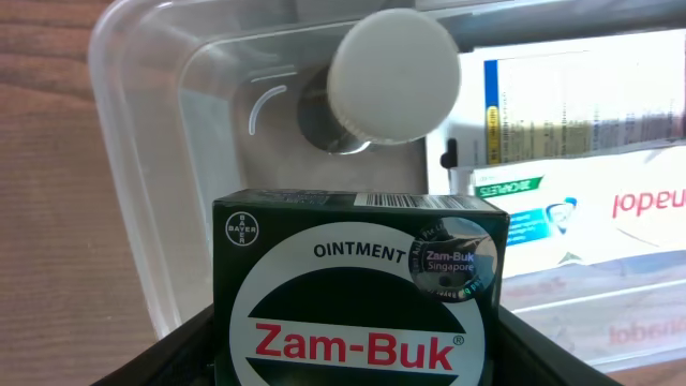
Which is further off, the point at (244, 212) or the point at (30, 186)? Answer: point at (30, 186)
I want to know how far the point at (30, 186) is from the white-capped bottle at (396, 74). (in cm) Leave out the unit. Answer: 21.1
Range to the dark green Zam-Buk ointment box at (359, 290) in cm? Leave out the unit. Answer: 7.2
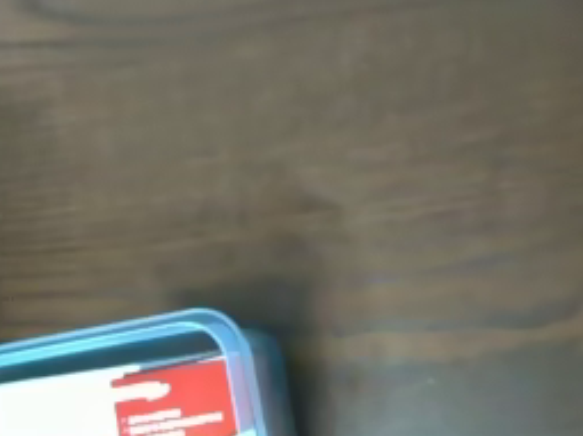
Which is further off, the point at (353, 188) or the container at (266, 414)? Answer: point at (353, 188)
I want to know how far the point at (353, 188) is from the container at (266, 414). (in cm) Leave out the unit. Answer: 13.1
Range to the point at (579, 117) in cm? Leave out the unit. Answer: 37.1
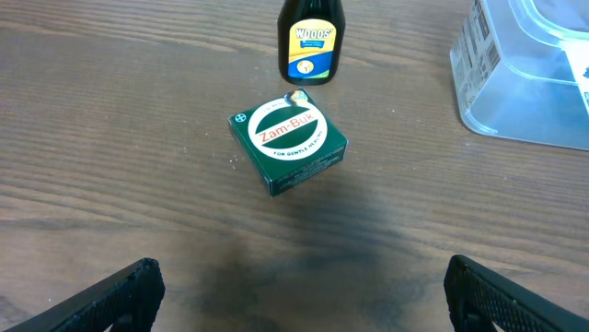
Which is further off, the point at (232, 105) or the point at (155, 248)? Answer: point at (232, 105)
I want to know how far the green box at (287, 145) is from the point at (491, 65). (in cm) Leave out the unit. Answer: 15.0
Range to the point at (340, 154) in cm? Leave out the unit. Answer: 21.9
